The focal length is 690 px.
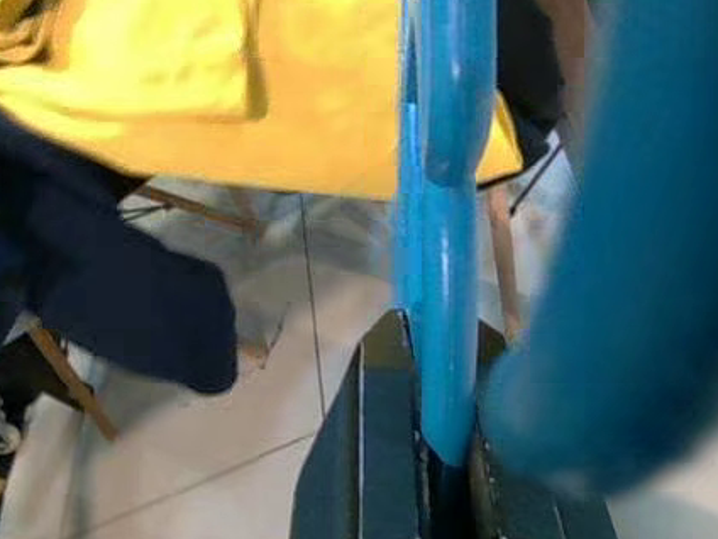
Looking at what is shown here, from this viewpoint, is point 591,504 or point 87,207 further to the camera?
point 87,207

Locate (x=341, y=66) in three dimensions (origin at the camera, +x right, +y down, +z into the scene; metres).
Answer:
(-0.008, -0.106, 0.361)

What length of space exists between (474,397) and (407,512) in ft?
0.046

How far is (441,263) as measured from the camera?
0.069 meters

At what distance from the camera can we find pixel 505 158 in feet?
1.285

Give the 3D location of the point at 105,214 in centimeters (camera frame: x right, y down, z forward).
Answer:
(-14.4, -3.3, 40.7)

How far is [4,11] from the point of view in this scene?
0.383 meters

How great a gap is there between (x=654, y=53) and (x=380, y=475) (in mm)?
46

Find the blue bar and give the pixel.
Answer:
(432, 180)

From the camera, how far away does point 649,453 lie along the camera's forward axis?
66mm

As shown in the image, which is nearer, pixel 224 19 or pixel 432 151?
pixel 432 151

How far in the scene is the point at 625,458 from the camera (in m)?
0.067

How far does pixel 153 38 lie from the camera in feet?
1.200

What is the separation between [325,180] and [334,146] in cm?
1.9

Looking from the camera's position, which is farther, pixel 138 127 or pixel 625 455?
pixel 138 127

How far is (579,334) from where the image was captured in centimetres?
6.2

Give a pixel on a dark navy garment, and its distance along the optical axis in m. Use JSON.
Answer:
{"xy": [31, 263], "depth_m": 0.388}

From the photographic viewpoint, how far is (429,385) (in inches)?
2.87

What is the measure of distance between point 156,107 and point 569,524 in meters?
0.341
